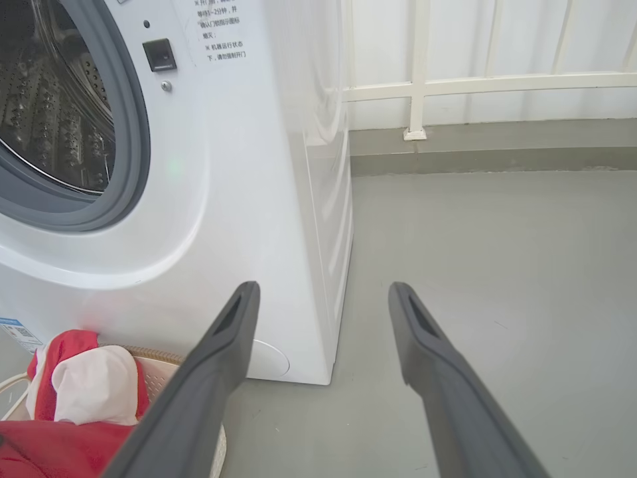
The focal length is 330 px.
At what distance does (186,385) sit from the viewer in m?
0.07

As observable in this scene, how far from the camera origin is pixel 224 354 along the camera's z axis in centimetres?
7.8

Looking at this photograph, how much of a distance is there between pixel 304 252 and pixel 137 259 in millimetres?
225

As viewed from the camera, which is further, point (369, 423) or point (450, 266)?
point (450, 266)

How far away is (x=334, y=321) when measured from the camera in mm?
504

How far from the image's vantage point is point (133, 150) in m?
0.32

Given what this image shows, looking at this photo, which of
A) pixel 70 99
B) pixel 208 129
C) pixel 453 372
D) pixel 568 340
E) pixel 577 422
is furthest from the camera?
pixel 70 99

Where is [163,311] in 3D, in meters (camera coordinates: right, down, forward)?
(-0.211, 0.098, 0.431)

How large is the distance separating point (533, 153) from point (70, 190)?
1131 millimetres

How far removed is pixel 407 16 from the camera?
3.320 feet

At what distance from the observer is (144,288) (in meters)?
0.41

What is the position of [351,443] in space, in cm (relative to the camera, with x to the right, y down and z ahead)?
(4.5, 28.3, 43.2)

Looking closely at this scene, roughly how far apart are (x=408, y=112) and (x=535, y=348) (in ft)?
2.96

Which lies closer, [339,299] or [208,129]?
[208,129]

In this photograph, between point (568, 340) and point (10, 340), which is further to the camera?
point (10, 340)

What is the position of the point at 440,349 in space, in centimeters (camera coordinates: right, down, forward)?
(3.0, 2.7, 7.9)

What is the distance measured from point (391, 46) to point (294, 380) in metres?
1.03

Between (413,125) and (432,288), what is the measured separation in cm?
67.0

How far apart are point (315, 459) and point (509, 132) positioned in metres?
1.13

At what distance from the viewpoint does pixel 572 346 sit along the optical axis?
0.52 meters

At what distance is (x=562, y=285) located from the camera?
628 millimetres

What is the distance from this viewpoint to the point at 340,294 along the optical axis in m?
0.59

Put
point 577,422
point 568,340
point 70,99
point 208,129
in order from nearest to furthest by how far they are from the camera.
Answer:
point 208,129 < point 577,422 < point 568,340 < point 70,99
